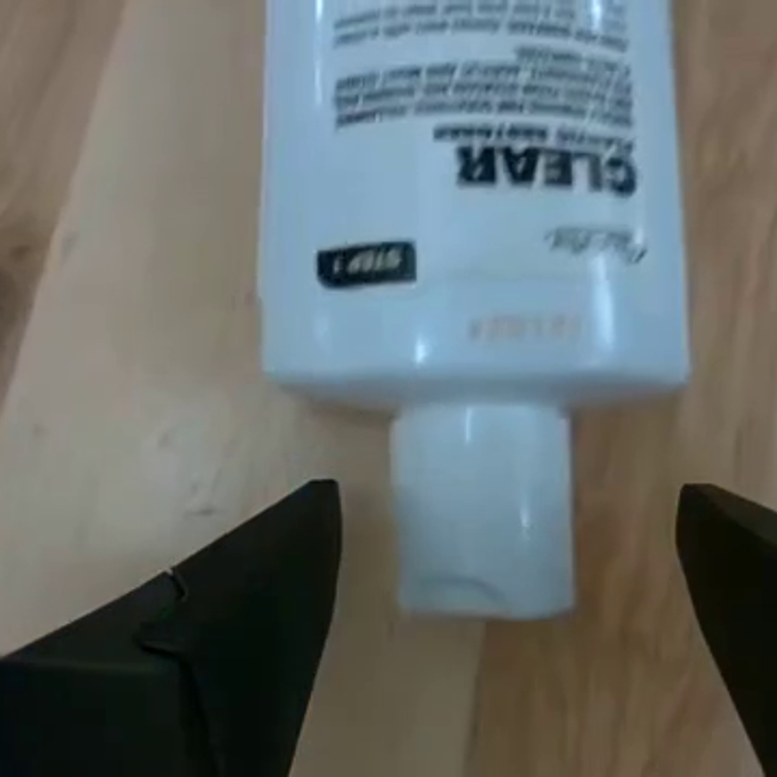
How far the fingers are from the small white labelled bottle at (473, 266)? About 41 mm
